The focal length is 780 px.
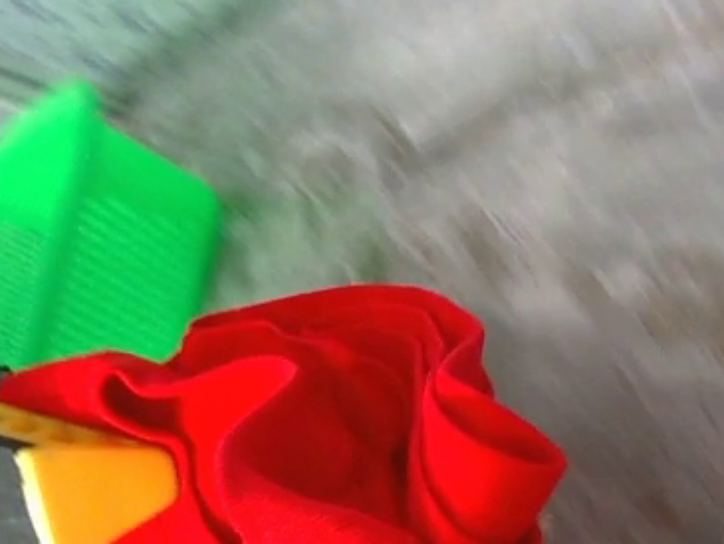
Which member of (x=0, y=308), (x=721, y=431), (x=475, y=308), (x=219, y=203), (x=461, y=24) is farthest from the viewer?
(x=0, y=308)

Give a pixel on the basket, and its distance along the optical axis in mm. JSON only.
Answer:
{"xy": [76, 249], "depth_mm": 404}

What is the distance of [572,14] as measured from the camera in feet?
0.883

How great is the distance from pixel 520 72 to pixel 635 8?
0.050 meters

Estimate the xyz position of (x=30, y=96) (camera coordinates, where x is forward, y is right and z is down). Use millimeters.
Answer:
(778, -313, -165)

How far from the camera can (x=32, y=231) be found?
2.367 feet

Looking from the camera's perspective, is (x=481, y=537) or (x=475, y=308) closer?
(x=481, y=537)

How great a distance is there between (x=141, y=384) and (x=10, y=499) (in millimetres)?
46

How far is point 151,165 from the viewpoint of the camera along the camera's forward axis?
450mm

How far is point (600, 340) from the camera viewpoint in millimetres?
223

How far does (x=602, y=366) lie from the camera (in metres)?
0.219

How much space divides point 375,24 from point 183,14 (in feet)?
0.880

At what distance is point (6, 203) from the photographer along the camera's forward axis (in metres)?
0.711

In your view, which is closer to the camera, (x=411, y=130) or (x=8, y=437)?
(x=8, y=437)

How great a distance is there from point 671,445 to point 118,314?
316mm

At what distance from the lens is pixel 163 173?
45.5 centimetres

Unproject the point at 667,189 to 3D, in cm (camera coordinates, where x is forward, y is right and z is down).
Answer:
(21.6, 8.7, -2.3)

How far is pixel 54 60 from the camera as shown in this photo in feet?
2.439
